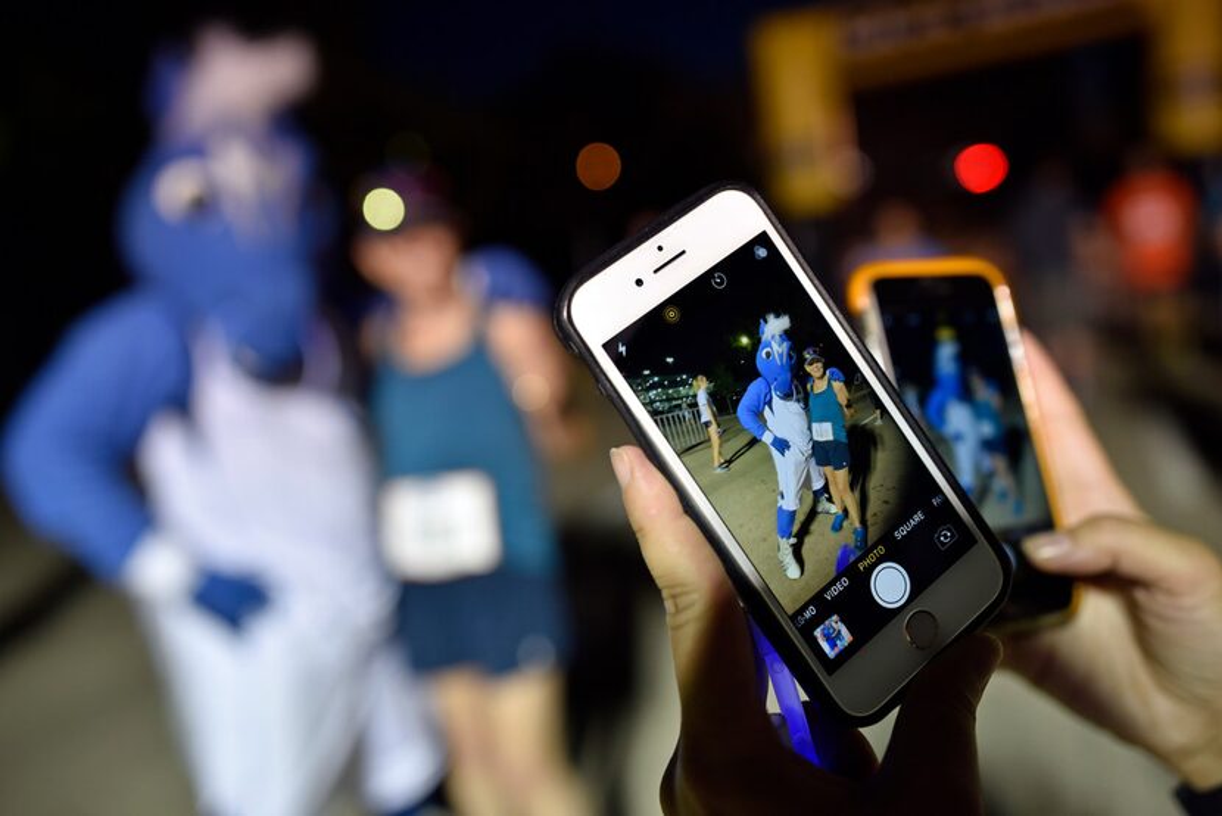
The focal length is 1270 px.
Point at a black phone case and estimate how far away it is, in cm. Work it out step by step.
Location: (691, 505)
Endpoints: (624, 240), (903, 695)
Apparent size = √((903 − 624)² + (695 − 240)²) = 534 px
Real size ≈ 13.8 cm
Depth = focal length × real size ÷ apparent size = 1270 × 13.8 ÷ 534 = 32.8 cm
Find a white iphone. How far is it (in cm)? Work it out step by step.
Location: (786, 447)
Endpoints: (645, 234), (928, 659)
Apparent size = √((928 − 645)² + (659 − 234)²) = 511 px
Real size ≈ 13.6 cm
Depth = focal length × real size ÷ apparent size = 1270 × 13.6 ÷ 511 = 33.8 cm
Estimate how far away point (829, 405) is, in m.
0.337
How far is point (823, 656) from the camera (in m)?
0.336
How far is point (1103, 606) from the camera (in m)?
0.424
